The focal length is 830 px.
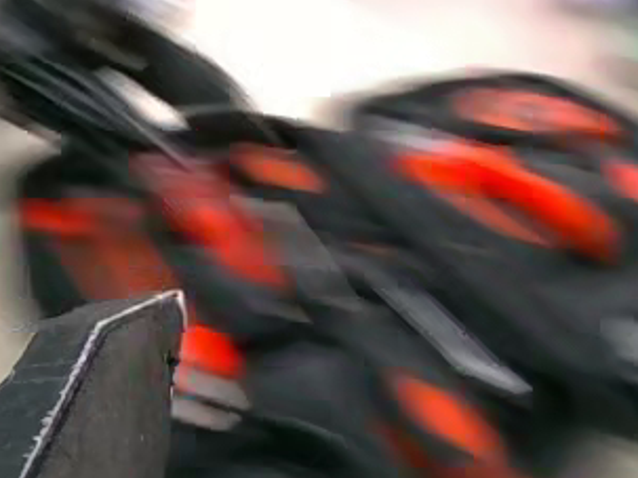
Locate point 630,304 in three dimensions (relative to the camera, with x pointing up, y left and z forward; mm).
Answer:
(-22, -108, 279)

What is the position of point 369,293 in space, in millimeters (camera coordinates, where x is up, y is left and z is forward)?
(-18, -18, 281)

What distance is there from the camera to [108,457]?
7.6 centimetres

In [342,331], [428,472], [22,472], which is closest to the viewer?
[22,472]

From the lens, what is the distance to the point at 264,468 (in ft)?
0.720

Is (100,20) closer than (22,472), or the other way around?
(22,472)

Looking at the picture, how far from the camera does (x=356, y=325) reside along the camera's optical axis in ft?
0.872

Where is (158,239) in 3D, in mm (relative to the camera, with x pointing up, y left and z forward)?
(0, 56, 306)

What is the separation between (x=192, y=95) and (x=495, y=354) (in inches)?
7.03

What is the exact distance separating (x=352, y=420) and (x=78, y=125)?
0.186m

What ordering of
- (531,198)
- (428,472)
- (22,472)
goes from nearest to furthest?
(22,472) < (428,472) < (531,198)

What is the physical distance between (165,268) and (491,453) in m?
0.131

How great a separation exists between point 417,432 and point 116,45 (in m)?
0.208

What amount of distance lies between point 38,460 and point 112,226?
0.259 m

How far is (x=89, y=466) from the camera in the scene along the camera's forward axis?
0.235 ft

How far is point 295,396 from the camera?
23.6 cm

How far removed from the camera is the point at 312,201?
327mm

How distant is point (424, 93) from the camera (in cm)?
42.4

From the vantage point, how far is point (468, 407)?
238 millimetres

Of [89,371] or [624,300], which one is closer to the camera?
[89,371]

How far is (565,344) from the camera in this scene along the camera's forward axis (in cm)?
25.3

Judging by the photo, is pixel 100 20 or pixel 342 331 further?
pixel 100 20

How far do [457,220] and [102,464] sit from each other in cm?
25.3
